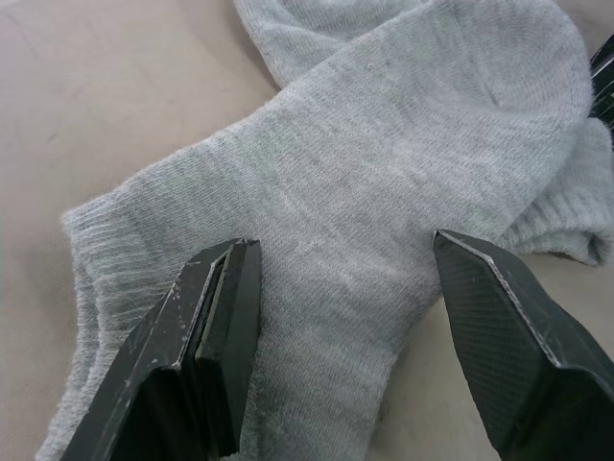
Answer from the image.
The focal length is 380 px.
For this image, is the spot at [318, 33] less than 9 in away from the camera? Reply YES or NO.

YES

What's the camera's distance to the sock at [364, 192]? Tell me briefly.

The sock at [364, 192] appears at a camera distance of 108 mm.

